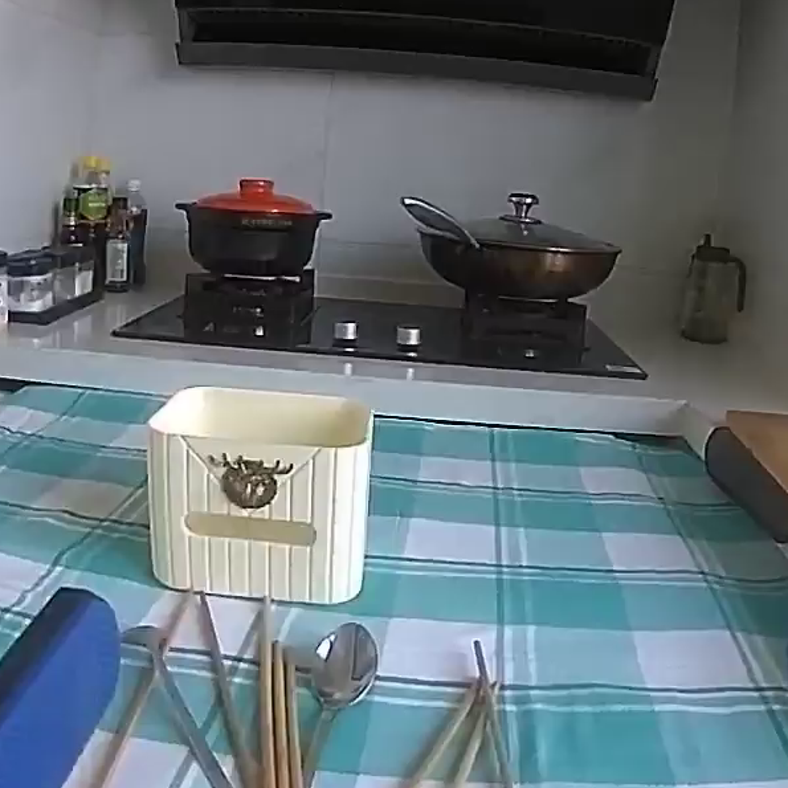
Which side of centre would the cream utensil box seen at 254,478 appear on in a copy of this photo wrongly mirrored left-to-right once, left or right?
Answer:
right
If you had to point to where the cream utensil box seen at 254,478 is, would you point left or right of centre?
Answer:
left
